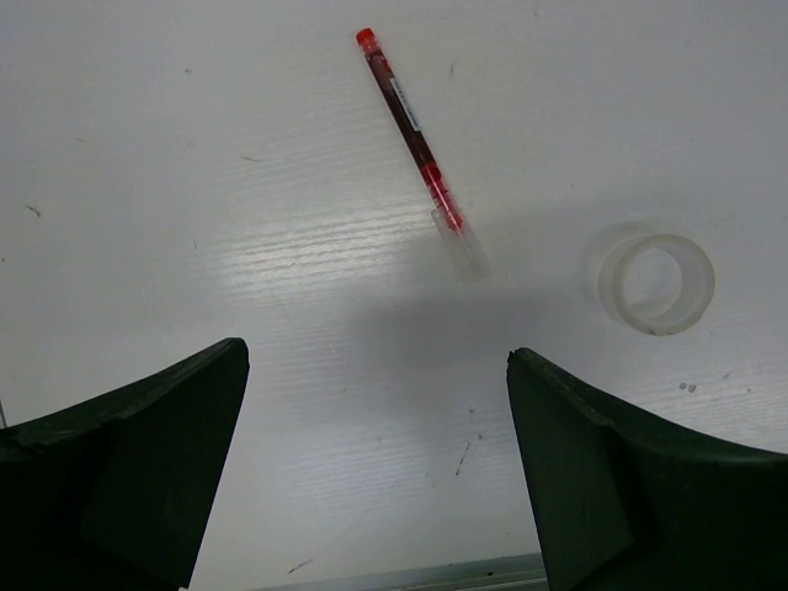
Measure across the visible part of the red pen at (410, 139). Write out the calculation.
Actual size ~ 14.1 cm
Opposite edges: (359, 33), (478, 277)
Apparent size = sqrt((478 - 359)**2 + (277 - 33)**2) = 271 px
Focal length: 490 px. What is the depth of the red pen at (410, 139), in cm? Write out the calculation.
Distance = focal length * actual size / apparent size = 490 * 14.1 / 271 = 25.5 cm
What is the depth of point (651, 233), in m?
0.253
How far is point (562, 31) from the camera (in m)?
0.246
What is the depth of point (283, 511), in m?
0.279
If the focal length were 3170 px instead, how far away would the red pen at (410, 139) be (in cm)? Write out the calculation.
Distance = focal length * actual size / apparent size = 3170 * 14.1 / 271 = 164.9 cm
